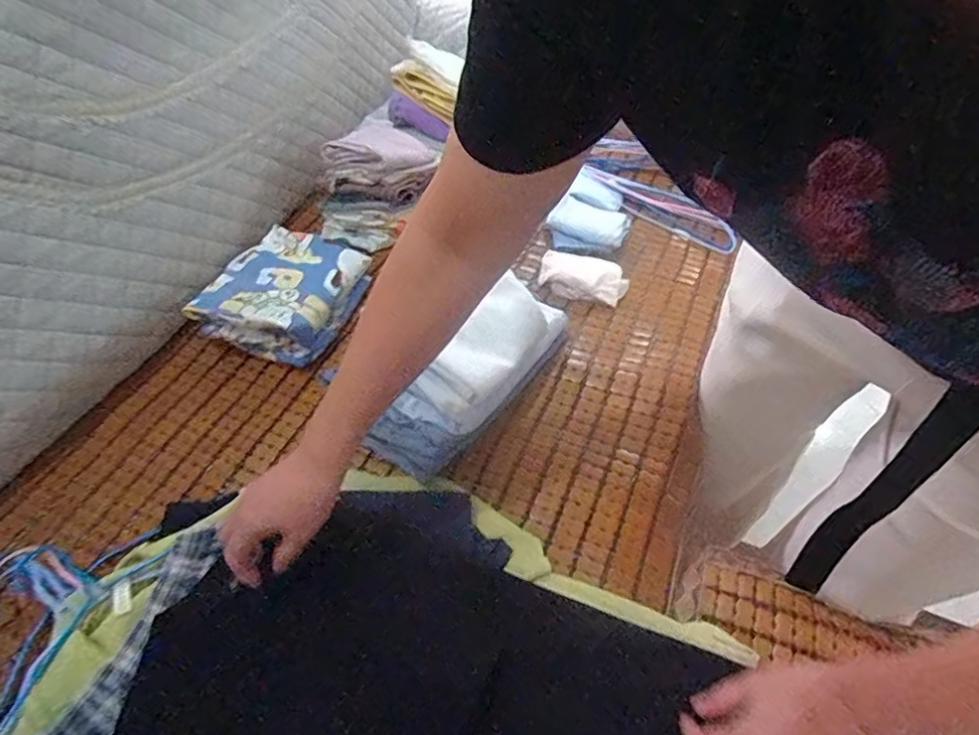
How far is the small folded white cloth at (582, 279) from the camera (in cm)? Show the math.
Edges: (538, 272), (629, 287)
Physical size ≈ 13.6 cm
Size in pixels = sqrt((629 - 538)^2 + (287 - 272)^2) = 92 px
Focal length ≈ 560 px
Distance from the camera = focal length * physical size / size in pixels = 560 * 13.6 / 92 = 82.8 cm
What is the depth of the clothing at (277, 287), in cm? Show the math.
Edges: (183, 312), (371, 258)
Physical size ≈ 27.4 cm
Size in pixels = sqrt((371 - 183)^2 + (312 - 258)^2) = 196 px
Distance from the camera = focal length * physical size / size in pixels = 560 * 27.4 / 196 = 78.3 cm
